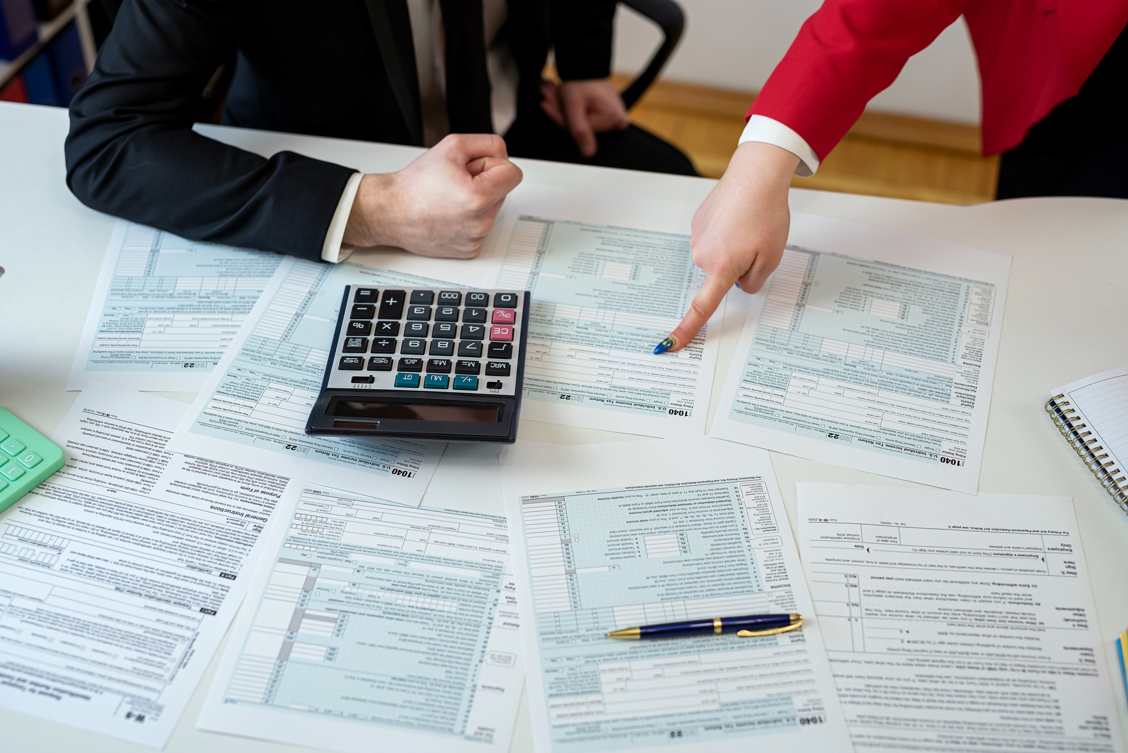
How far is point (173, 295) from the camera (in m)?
0.84
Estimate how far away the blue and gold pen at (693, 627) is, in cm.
62.4
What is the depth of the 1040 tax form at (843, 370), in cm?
81.4
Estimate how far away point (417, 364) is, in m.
0.75
